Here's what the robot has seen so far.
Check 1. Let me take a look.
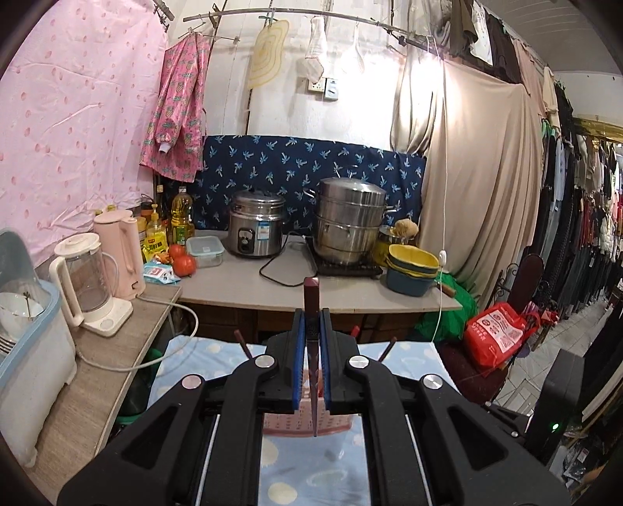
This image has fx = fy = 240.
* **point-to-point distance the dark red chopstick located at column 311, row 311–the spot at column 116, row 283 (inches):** 26.6
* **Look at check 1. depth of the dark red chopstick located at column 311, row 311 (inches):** 4.5
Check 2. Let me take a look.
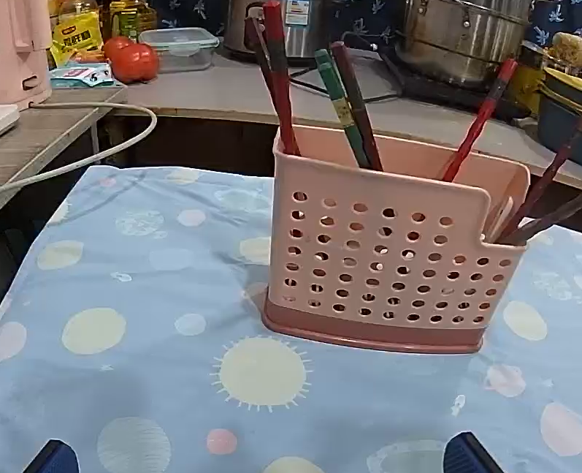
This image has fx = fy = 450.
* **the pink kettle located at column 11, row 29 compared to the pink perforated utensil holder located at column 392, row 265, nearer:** pink perforated utensil holder
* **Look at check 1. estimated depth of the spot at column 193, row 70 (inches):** 29.6
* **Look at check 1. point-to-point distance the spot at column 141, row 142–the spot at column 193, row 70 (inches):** 16.2
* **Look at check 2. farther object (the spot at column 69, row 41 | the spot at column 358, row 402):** spot at column 69, row 41
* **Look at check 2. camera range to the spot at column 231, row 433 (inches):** 10.4
